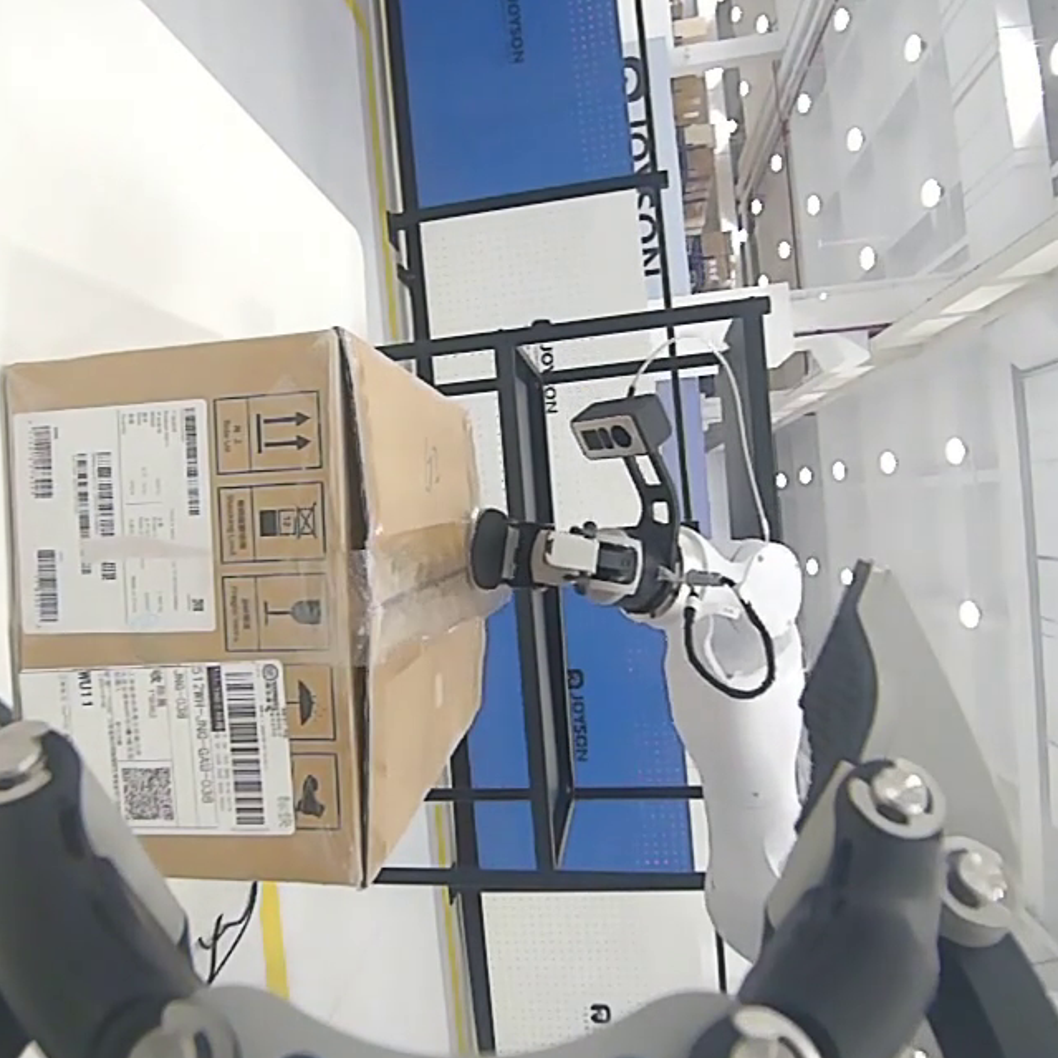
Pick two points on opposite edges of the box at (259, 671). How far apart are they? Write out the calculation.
Real span ~ 23.0 cm
Opposite edges: (247, 341), (267, 878)
Apparent span = sqrt((267 - 247)**2 + (878 - 341)**2) = 537 px
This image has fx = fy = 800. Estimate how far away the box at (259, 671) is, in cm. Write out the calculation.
Depth = focal length * real span / apparent span = 800 * 23.0 / 537 = 34.3 cm
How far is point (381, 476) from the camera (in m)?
0.36
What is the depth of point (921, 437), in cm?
532.5
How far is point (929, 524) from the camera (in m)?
5.31
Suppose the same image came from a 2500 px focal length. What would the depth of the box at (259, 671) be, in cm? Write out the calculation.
Depth = focal length * real span / apparent span = 2500 * 23.0 / 537 = 107.1 cm
